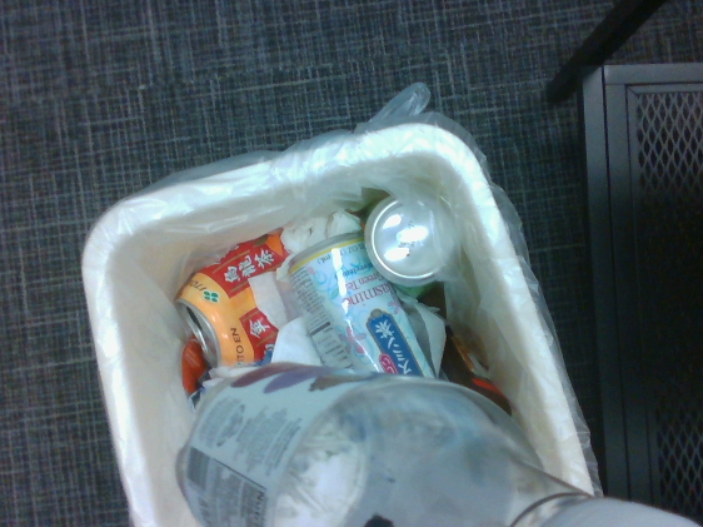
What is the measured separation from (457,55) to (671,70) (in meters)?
0.21

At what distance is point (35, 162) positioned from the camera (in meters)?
0.79

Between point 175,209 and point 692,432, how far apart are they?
49.5cm

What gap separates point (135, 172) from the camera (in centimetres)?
78.7

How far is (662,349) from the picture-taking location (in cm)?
68.8

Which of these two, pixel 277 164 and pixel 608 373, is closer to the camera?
pixel 277 164

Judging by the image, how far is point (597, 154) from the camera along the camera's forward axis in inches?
26.67

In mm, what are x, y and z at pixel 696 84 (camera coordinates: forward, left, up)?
(697, -316, 165)

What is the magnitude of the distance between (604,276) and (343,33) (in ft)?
1.19

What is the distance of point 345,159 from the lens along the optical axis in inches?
20.13

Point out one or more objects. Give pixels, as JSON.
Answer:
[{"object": "bin", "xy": [116, 281]}]

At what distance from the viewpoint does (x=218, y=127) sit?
0.79 meters

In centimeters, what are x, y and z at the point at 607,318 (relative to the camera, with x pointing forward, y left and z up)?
(68.9, -23.1, -5.0)

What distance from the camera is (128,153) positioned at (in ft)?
2.59

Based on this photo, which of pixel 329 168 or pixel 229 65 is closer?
pixel 329 168

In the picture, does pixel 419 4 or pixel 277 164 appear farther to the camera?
pixel 419 4

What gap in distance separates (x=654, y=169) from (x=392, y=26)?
30.1 cm

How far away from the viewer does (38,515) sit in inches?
30.73
